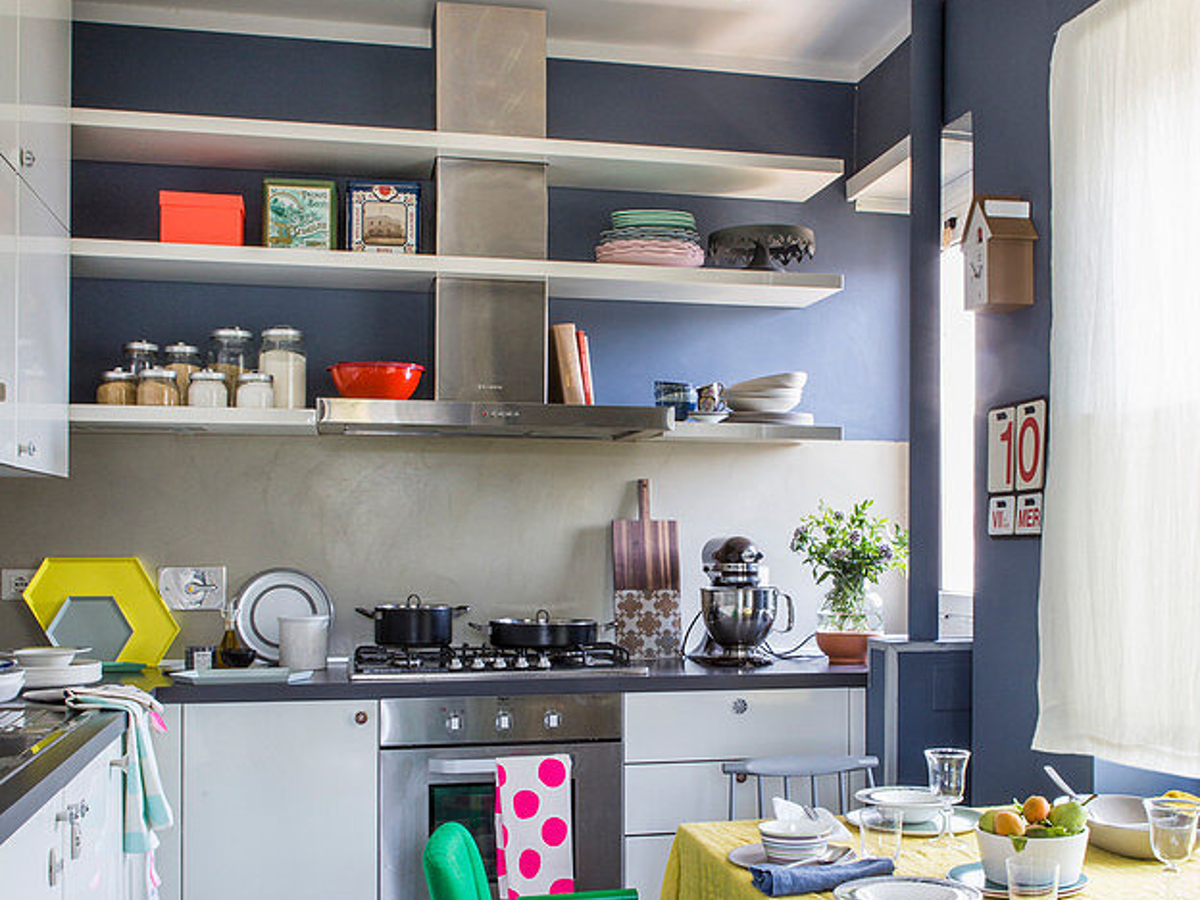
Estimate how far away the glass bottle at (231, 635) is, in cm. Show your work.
Edge pixels: (226, 608), (252, 663)
True size ≈ 16.5 cm
Size in pixels = sqrt((252 - 226)^2 + (663 - 608)^2) = 61 px
Focal length ≈ 1450 px
Distance = focal length * true size / size in pixels = 1450 * 16.5 / 61 = 392.2 cm
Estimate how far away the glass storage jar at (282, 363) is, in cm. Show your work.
Edge pixels: (281, 327), (283, 409)
True size ≈ 22.1 cm
Size in pixels = sqrt((283 - 281)^2 + (409 - 327)^2) = 82 px
Distance = focal length * true size / size in pixels = 1450 * 22.1 / 82 = 390.8 cm
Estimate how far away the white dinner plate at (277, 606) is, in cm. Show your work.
Edge pixels: (239, 636), (322, 585)
True size ≈ 27.4 cm
Size in pixels = sqrt((322 - 239)^2 + (636 - 585)^2) = 97 px
Distance = focal length * true size / size in pixels = 1450 * 27.4 / 97 = 409.6 cm
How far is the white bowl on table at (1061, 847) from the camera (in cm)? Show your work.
Edge pixels: (977, 846), (1088, 847)
True size ≈ 15.8 cm
Size in pixels = sqrt((1088 - 977)^2 + (847 - 846)^2) = 111 px
Distance = focal length * true size / size in pixels = 1450 * 15.8 / 111 = 206.4 cm
